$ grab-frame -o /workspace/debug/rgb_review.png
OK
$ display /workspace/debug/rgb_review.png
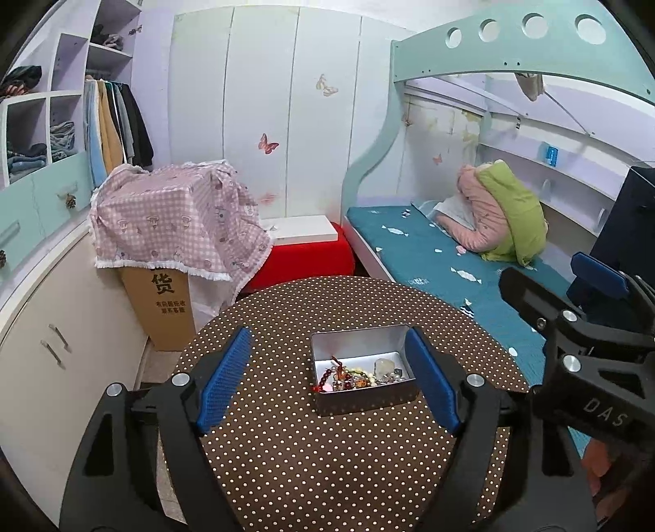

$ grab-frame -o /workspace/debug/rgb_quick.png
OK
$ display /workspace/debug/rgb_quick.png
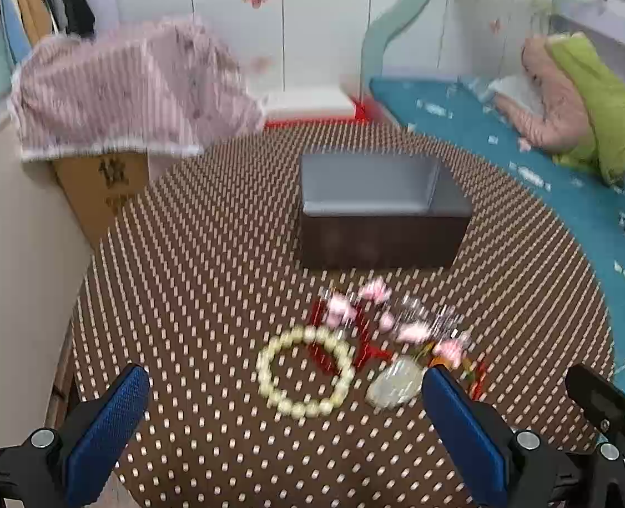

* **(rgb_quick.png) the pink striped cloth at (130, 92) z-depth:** 0.77m
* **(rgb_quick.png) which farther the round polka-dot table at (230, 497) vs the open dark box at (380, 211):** the open dark box
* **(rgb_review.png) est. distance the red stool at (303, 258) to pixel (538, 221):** 1.41m
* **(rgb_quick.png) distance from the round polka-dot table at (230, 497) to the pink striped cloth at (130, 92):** 0.97m
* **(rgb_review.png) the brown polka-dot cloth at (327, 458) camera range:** 0.23m
